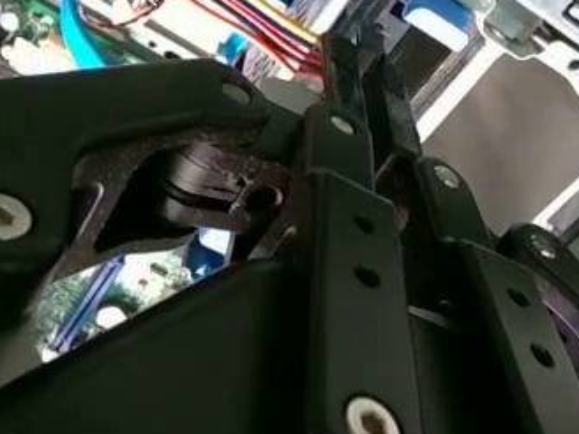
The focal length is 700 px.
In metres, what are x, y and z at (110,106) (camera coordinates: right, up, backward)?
(-0.024, 0.015, -0.094)

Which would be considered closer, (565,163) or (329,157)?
(329,157)

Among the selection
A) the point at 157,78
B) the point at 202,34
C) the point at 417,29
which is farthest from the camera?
the point at 202,34

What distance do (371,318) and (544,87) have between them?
7.85 inches

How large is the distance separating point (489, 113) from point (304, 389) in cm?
23.8

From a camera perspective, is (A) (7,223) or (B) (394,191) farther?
(B) (394,191)

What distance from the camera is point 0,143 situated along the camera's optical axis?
0.079 meters

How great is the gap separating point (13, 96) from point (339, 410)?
54 mm

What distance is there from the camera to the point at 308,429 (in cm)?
6.4

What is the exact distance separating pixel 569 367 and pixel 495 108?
8.33 inches

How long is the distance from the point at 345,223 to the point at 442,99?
10.3 cm

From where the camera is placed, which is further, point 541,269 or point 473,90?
point 473,90

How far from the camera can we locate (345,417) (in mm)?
66

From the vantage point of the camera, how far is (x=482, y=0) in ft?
0.529

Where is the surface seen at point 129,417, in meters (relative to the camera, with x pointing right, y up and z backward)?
(-0.014, -0.018, -0.065)

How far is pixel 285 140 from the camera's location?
0.117 m

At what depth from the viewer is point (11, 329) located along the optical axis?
74mm

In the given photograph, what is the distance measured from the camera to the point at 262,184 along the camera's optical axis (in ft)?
0.375

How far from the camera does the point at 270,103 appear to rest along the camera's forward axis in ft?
0.396

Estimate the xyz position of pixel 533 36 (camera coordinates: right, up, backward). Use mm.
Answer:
(63, 46, -174)

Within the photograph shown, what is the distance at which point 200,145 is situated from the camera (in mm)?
106

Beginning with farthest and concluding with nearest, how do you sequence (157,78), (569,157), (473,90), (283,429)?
(473,90) → (569,157) → (157,78) → (283,429)

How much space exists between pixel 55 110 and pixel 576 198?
0.145 meters
